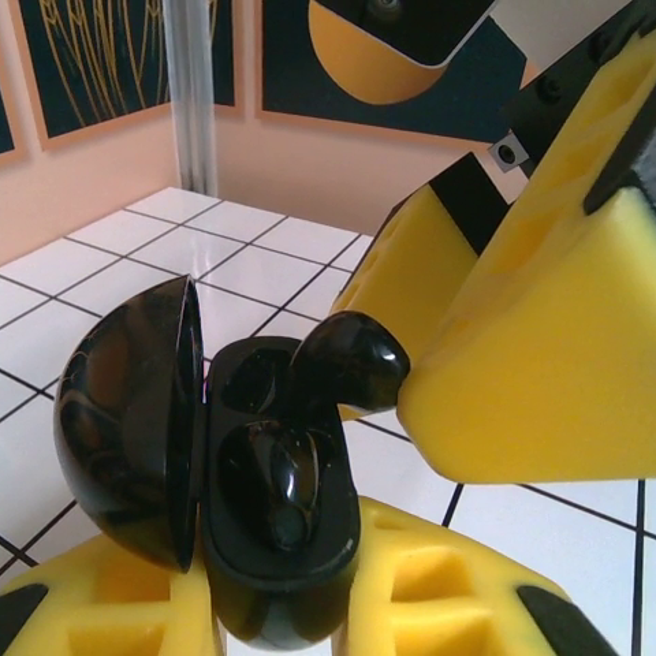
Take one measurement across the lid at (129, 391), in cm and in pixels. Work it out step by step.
Real size ~ 3.3 cm
Edges: (129, 299), (129, 548)
Apparent size = 548 - 299 = 249 px
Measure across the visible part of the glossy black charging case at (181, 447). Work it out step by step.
Real size ~ 3.9 cm
Edges: (55, 415), (356, 493)
Apparent size = sqrt((356 - 55)**2 + (493 - 415)**2) = 311 px
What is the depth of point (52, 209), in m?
0.617
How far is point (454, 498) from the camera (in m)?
0.336
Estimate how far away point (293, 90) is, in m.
0.677
